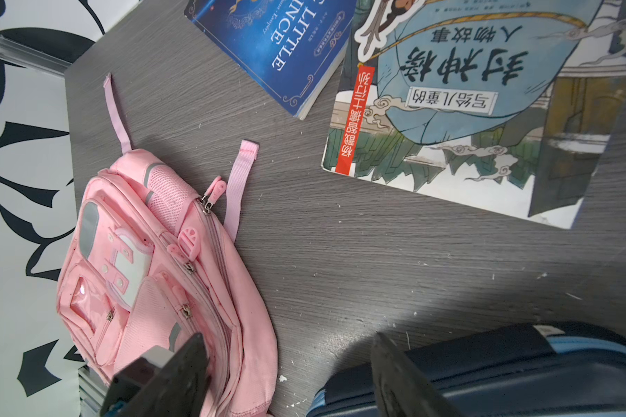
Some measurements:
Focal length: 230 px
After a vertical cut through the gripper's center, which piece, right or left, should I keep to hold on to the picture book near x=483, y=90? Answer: right
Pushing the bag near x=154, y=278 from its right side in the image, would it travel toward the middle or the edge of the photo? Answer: the edge
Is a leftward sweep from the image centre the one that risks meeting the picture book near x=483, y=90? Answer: no
